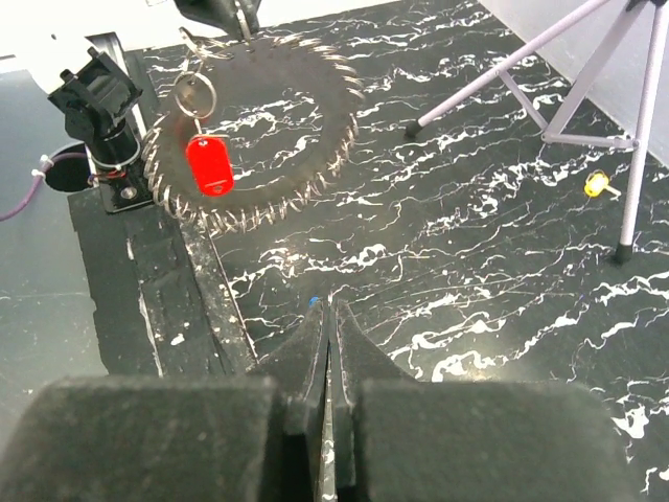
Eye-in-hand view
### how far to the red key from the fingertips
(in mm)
128 mm

